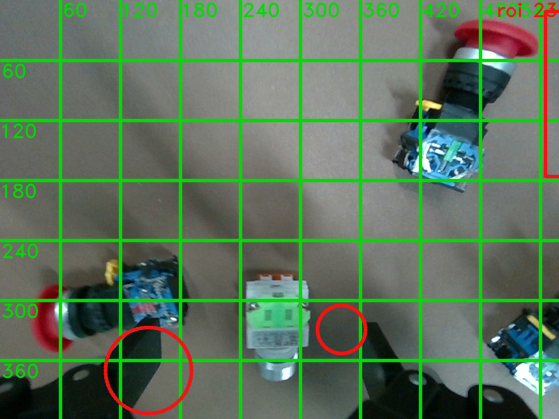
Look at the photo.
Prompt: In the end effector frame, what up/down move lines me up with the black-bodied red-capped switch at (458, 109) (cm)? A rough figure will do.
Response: up by 11 cm

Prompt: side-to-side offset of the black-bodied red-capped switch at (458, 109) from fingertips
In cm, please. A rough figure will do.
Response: right by 10 cm

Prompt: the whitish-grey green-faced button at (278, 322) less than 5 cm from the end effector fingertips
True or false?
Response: true

